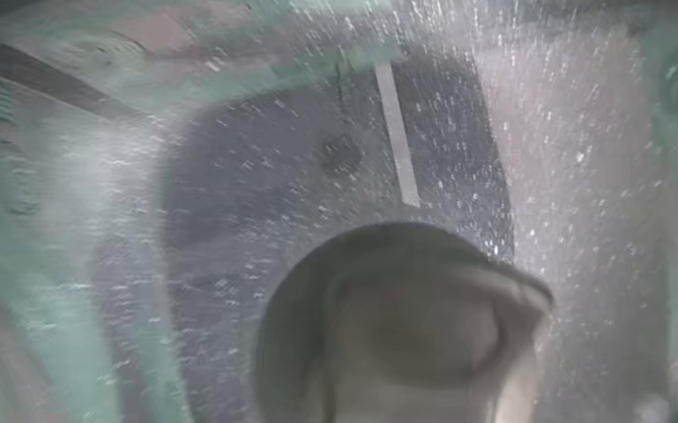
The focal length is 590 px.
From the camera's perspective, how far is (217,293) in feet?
0.797

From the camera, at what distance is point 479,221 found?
23.6cm

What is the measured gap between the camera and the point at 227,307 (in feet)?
0.799

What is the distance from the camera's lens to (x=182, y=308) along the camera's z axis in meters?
0.245

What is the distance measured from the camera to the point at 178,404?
0.822ft

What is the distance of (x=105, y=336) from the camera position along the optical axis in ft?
0.817

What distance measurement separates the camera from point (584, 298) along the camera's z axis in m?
0.236

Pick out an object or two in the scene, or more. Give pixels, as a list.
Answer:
- grey lid handle (403, 338)

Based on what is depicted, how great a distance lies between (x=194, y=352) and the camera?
0.810 feet
